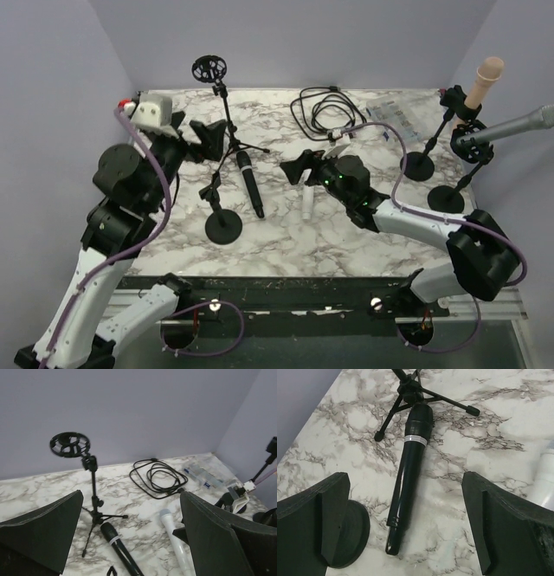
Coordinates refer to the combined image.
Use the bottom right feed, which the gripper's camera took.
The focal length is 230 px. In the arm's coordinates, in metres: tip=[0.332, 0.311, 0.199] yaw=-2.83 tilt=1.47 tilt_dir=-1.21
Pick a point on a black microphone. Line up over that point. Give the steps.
Black microphone: pixel (410, 473)
Spot straight below the gripper: (479, 534)
Gap right in the image ~ -0.079 m
Gap up in the image ~ 0.091 m
Image right, in the arm's axes = (cos(yaw), sin(yaw)) = (cos(-2.83), sin(-2.83)) = (-0.952, -0.307)
Image up, in the arm's axes = (-sin(yaw), cos(yaw)) = (0.307, -0.952)
Move = gap right * image right + gap up * image up = -0.079 * (-0.952, -0.307) + 0.091 * (0.307, -0.952) = (0.103, -0.062) m
New position = tip + move = (0.332, 0.311) + (0.103, -0.062) = (0.435, 0.249) m
Distance to move = sqrt(0.103**2 + (-0.062)**2) = 0.120 m
Lined up to begin with (within 0.02 m)? 0.120 >= 0.02, so no
